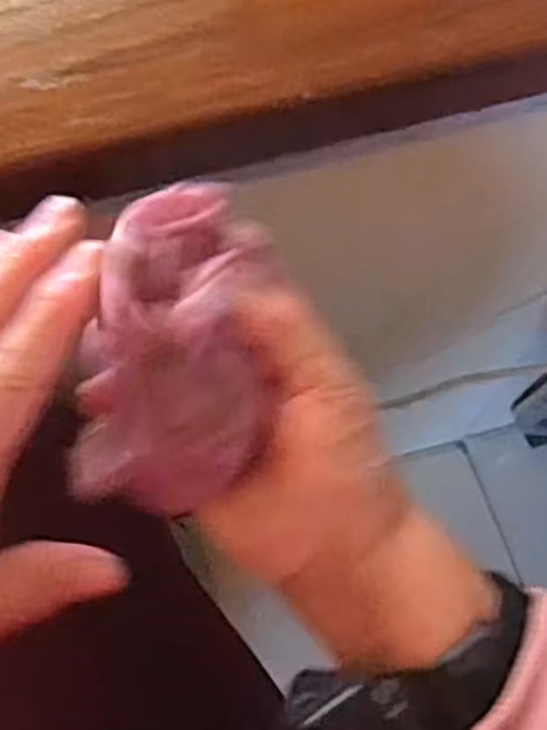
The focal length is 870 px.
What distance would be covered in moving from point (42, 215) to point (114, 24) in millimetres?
123

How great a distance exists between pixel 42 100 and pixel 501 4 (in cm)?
20.2

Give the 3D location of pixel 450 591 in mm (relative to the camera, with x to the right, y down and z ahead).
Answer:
(63, 81, 325)

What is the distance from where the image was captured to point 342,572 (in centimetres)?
32.9

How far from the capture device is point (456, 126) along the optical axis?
418 mm

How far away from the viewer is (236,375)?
31.8cm

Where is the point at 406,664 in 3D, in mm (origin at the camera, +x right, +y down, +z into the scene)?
(46, 105, 320)

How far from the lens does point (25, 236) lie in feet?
0.938

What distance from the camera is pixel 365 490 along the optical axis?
1.071 feet

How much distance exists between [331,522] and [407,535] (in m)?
0.029

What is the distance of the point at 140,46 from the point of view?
1.189 ft

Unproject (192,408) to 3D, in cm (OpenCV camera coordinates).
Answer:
(-2.8, 1.4, 29.7)

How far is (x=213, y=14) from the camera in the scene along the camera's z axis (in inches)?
14.44

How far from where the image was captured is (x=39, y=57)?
35.6 centimetres

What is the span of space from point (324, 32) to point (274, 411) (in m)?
0.165

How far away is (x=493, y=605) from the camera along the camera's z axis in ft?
1.106
